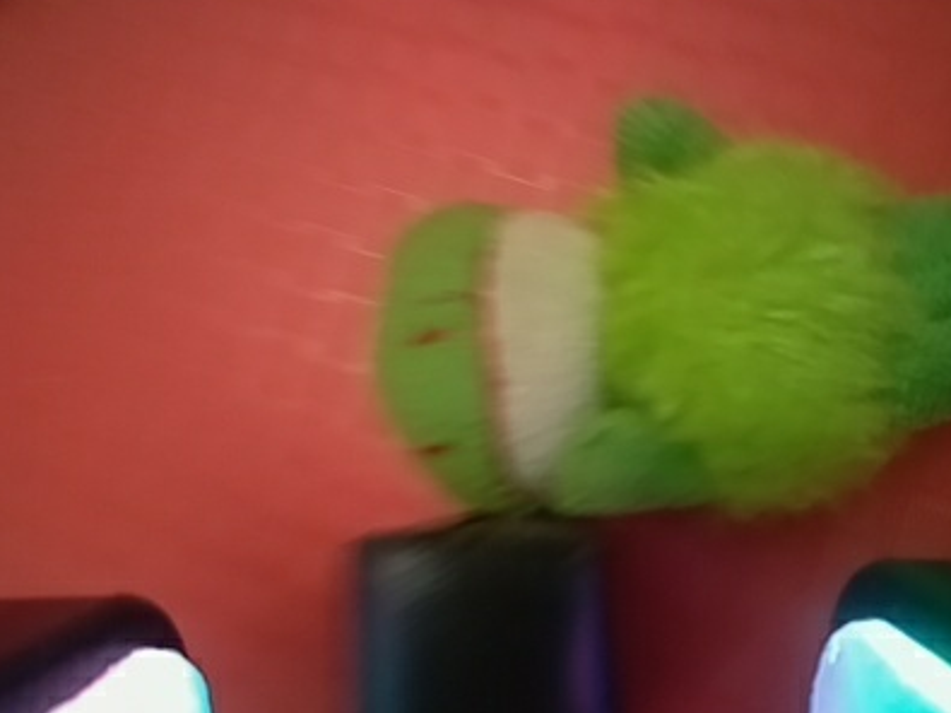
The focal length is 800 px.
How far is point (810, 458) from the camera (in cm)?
8.2
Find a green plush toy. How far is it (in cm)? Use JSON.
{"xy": [754, 319], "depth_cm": 8.0}
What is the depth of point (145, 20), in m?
0.132
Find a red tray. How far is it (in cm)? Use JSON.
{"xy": [73, 205], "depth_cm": 13.2}
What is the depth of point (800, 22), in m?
0.114
